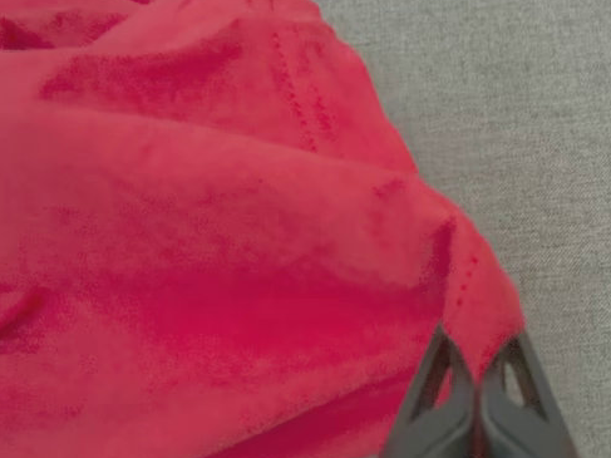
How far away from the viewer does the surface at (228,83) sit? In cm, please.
16.6cm.

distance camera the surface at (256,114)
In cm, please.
16.6cm.

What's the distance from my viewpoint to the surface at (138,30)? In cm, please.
17.5cm.

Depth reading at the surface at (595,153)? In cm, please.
18.2cm.

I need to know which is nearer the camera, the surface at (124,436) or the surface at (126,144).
The surface at (126,144).

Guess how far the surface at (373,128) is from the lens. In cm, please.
16.5cm.

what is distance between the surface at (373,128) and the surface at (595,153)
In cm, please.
7.4cm.

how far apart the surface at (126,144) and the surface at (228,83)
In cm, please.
3.0cm.

